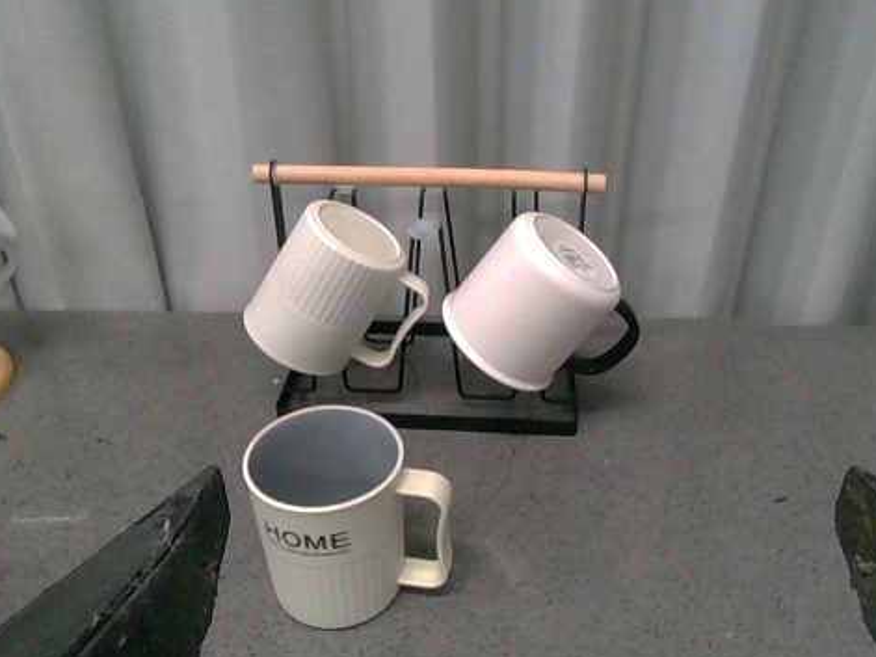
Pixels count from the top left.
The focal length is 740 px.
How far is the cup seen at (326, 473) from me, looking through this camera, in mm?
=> 443
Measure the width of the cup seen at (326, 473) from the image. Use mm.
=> 98
